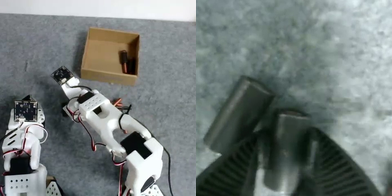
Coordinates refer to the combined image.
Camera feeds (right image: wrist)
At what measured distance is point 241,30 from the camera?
0.389 feet

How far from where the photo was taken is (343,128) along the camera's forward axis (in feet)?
0.404

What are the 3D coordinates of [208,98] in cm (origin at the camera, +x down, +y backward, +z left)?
(0.0, -12.1, 4.1)

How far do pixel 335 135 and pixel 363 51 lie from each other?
4.2 centimetres

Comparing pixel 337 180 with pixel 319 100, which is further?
pixel 319 100

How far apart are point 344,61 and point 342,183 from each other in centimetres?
5.7

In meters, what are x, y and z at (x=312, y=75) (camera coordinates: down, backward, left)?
(-0.011, -0.121, -0.009)

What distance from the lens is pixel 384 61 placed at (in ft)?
0.396

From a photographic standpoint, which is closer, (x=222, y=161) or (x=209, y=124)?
(x=222, y=161)

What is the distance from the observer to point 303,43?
11.9cm

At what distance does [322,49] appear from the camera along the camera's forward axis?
12.0 centimetres

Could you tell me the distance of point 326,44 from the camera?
0.392 ft

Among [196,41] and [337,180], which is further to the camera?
[196,41]

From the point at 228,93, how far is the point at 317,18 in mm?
55

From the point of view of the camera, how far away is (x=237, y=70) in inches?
4.73

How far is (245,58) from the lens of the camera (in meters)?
0.120

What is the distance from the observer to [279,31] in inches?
4.68

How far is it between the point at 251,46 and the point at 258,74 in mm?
14

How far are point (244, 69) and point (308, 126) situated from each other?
1.62 inches

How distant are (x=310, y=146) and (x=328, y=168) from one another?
1.4 cm

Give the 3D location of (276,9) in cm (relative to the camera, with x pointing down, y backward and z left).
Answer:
(-4.2, -11.8, 0.8)
